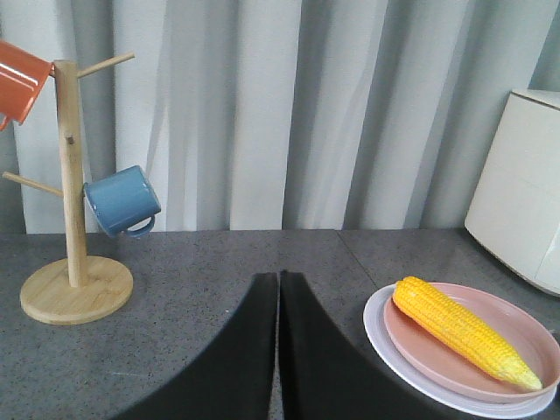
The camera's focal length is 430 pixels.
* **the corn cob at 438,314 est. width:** 4.8 centimeters
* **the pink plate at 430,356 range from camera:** 50.7 centimeters
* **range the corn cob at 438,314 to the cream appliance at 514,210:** 34.0 centimeters
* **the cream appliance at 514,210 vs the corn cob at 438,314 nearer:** the corn cob
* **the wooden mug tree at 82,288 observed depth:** 55.1 centimeters
